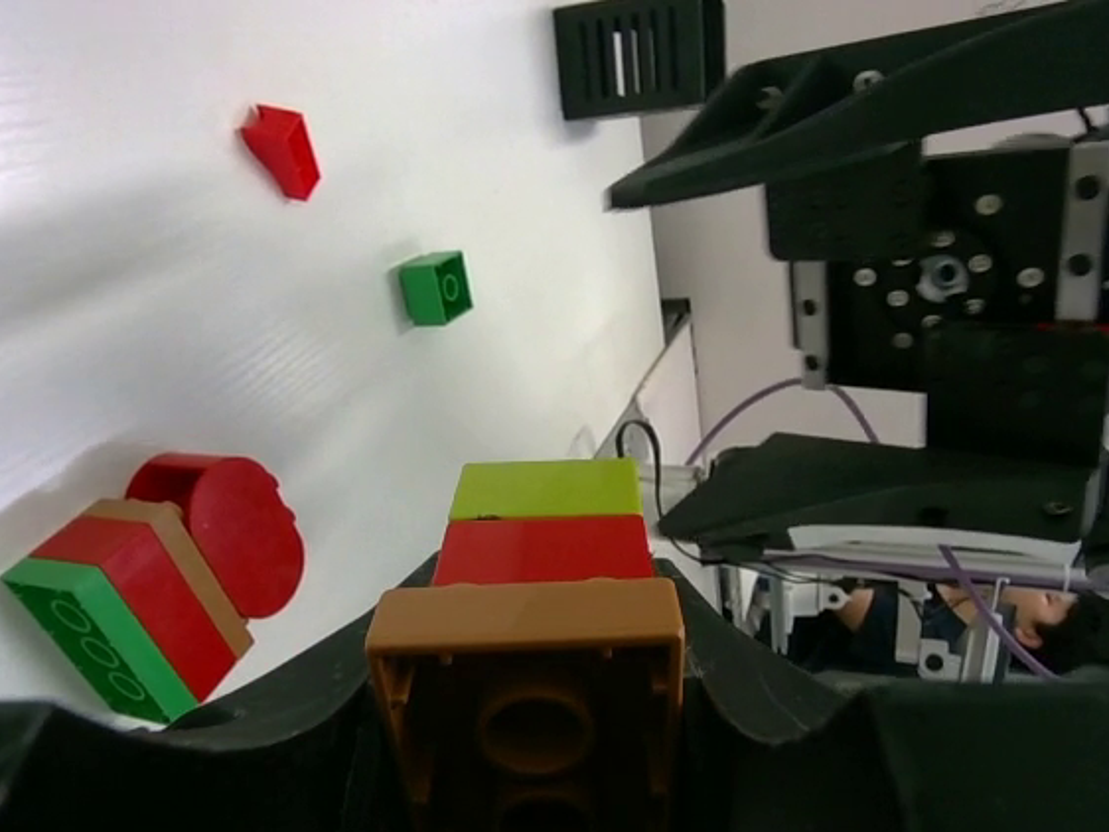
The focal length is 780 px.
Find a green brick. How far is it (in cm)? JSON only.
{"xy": [547, 487], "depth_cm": 13.2}
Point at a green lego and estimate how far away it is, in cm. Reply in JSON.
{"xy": [433, 280], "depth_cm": 38.7}
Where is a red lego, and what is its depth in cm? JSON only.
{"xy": [275, 133], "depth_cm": 29.4}
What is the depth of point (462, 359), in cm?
45.5
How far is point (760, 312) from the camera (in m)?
0.867
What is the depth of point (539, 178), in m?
0.541
